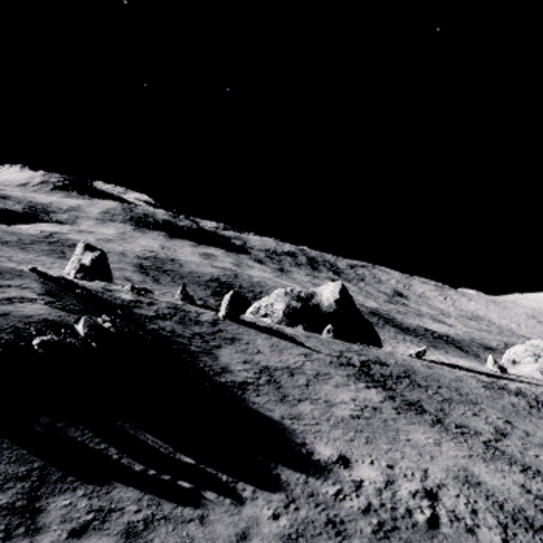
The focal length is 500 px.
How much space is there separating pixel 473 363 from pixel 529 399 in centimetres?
4235

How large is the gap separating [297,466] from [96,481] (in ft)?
24.6

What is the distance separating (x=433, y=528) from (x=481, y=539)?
5.12ft

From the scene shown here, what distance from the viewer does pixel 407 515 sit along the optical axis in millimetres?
16216

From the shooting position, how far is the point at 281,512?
1388 centimetres

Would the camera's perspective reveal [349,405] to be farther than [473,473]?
Yes

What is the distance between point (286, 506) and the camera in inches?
563

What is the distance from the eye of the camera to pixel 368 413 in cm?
2620

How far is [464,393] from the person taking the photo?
39.1m

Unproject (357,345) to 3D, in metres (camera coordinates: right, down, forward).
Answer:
(7.78, 7.27, 49.00)

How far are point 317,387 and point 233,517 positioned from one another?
1557cm

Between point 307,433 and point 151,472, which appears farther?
point 307,433

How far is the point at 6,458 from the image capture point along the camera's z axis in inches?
447

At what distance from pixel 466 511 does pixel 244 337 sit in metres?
18.4

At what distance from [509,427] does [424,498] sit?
17.3m

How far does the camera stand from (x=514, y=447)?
28.2 m

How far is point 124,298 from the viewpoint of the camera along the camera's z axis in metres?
33.7

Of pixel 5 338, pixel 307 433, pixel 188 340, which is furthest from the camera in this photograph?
pixel 188 340

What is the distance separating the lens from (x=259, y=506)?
1381 centimetres

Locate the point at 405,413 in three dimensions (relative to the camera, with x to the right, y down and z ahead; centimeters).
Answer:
(708, 792, 2847)

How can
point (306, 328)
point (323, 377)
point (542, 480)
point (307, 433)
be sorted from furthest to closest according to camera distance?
point (306, 328) > point (323, 377) > point (542, 480) > point (307, 433)

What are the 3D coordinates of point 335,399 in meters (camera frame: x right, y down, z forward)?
(3.19, 6.89, 26.86)

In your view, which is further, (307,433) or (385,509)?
(307,433)
